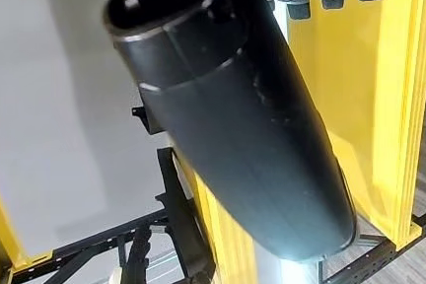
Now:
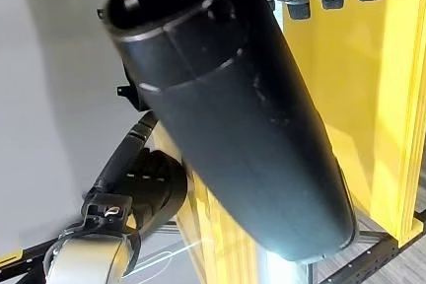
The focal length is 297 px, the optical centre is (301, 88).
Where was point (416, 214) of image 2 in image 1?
[415, 218]
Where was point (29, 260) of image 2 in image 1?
[58, 259]
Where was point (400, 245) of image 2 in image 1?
[398, 248]
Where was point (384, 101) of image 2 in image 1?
[381, 112]
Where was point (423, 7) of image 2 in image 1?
[415, 25]
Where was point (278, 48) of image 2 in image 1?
on the gripper
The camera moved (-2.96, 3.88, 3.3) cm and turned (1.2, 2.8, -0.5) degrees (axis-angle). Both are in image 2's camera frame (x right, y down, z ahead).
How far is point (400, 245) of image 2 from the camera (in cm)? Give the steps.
In image 1: (398, 248)
Lens distortion: small
Without the rotation = (398, 248) rotated by (-1.2, -2.8, 0.5) degrees = (382, 254)
Disparity in x = 382 - 400 = -18 px
Pixels from centre = 382 - 301 = 81 px
Depth = (focal length · move right - pixels from centre · move ahead) / disparity = (297 · (-2.96) - 81 · 3.3) / (-18) = (-879.12 - 267.3) / (-18) = -1146.42 / (-18) = 63.7 cm
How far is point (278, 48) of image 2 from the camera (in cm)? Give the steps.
In image 1: it moves with the camera, so can't triangulate
Depth ≈ 6.5 cm
